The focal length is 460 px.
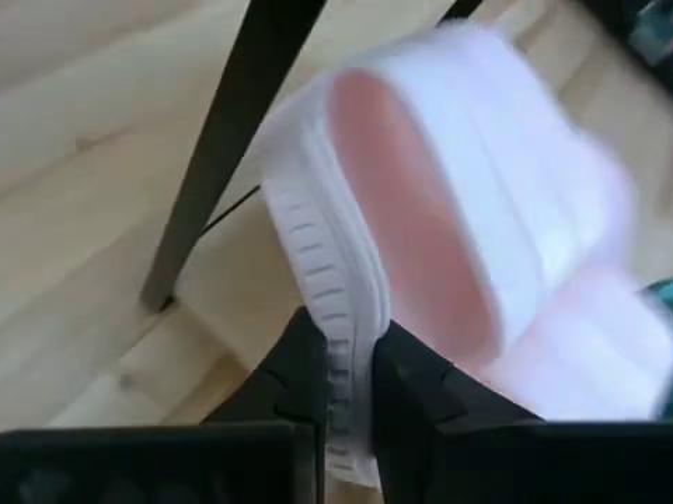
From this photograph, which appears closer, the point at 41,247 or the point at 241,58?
the point at 241,58

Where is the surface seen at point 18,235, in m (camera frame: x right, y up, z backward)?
(-0.136, 0.007, -0.187)

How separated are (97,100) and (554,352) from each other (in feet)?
0.788

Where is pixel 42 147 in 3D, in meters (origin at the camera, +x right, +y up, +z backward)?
(-0.139, 0.049, -0.206)

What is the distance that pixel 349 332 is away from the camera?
0.294ft

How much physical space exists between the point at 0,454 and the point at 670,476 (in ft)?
0.175

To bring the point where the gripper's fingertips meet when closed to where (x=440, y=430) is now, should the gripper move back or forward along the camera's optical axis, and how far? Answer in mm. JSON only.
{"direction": "back", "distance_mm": 53}

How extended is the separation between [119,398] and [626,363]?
0.657 feet

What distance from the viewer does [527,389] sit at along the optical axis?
0.518ft

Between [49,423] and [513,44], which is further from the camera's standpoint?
[513,44]

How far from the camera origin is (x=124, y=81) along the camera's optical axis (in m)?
0.242

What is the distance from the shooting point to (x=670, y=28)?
22.07 inches

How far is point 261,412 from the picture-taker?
0.203 feet

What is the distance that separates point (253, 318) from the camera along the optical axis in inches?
7.11

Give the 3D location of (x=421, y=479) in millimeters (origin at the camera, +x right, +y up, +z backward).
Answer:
(12, -31, -64)

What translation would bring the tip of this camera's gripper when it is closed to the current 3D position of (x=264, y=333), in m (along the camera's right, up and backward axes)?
(-0.032, -0.014, -0.071)

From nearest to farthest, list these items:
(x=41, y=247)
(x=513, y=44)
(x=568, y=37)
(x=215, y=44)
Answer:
(x=41, y=247) < (x=215, y=44) < (x=513, y=44) < (x=568, y=37)

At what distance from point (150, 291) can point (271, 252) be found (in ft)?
0.174

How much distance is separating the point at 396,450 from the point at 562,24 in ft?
1.984

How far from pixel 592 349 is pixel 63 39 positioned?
11.39 inches

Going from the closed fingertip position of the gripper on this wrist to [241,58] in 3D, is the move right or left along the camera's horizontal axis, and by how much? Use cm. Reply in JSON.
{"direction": "left", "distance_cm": 2.1}

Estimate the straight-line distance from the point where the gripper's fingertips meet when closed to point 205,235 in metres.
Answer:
0.097

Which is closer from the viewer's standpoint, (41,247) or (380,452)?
(380,452)

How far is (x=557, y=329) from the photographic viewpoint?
0.170 m

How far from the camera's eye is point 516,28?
1.582ft

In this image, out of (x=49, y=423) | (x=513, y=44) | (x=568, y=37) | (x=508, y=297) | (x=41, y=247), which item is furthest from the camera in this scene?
(x=568, y=37)

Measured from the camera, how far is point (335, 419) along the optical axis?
0.089m
